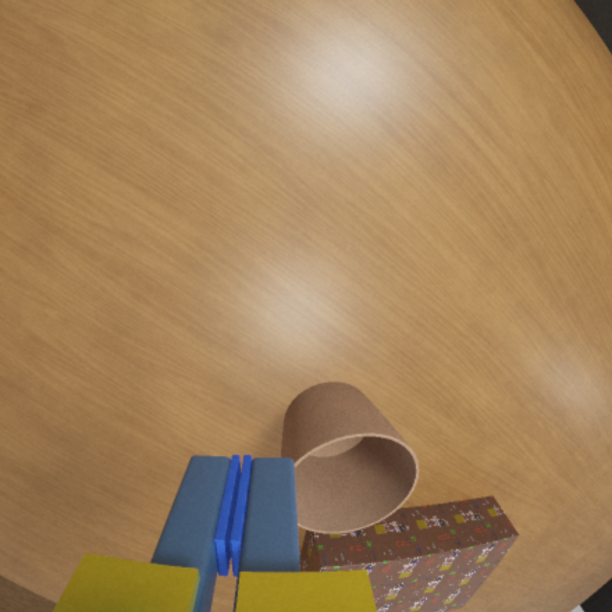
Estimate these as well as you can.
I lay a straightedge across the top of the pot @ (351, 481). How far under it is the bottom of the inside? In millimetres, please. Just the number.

79

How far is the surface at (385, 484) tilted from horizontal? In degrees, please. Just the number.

83

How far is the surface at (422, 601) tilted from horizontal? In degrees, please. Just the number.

0

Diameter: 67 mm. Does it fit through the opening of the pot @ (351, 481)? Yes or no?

yes

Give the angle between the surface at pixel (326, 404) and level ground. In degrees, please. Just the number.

82

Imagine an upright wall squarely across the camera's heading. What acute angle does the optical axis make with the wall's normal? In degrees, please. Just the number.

69

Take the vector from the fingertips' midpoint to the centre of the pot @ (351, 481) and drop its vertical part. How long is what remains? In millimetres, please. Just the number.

142

